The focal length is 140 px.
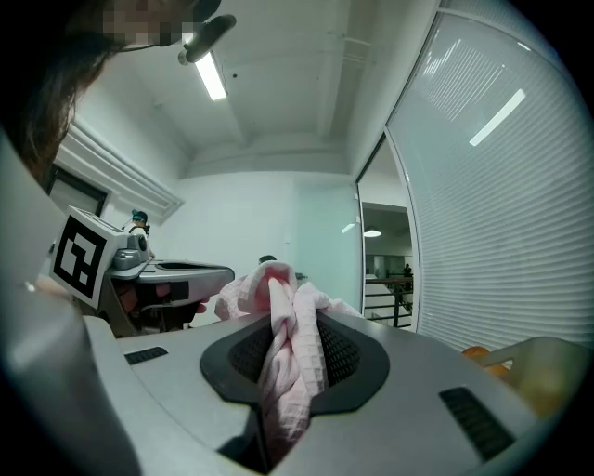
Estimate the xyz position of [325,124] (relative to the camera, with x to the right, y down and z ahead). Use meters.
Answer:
(0.457, -1.893, 1.923)

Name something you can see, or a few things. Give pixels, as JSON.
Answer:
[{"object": "pink cloth", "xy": [287, 358]}]

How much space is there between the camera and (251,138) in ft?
7.405

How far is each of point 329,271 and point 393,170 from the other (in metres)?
2.105

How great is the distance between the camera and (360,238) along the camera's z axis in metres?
1.758

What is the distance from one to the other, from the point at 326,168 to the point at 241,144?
1.603 metres

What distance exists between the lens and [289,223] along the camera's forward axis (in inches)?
71.95

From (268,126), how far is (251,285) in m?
2.925

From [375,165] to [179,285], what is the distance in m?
2.777

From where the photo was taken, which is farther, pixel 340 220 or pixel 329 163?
pixel 329 163

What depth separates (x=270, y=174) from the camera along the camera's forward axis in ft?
6.512

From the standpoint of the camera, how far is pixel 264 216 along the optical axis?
1856 mm

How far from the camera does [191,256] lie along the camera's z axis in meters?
1.784

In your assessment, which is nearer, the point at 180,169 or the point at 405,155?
the point at 405,155

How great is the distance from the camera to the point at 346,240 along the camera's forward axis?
1762 mm

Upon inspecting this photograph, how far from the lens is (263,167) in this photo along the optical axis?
2.068 m

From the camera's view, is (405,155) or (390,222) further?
(390,222)

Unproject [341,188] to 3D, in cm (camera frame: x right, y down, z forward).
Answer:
(62.3, -72.0, 190.3)
